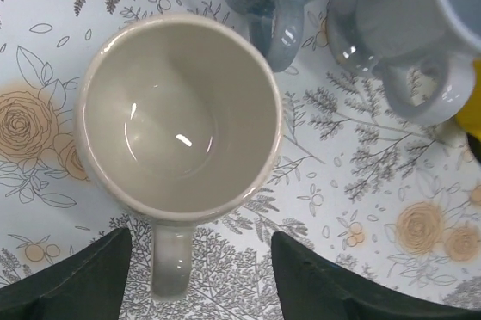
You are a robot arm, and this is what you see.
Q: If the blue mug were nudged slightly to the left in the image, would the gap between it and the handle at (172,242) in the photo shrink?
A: Yes.
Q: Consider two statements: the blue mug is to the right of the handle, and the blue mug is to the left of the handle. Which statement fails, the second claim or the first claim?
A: The second claim.
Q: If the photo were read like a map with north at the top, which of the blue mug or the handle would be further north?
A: The blue mug.
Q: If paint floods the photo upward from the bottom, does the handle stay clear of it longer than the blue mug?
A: No.
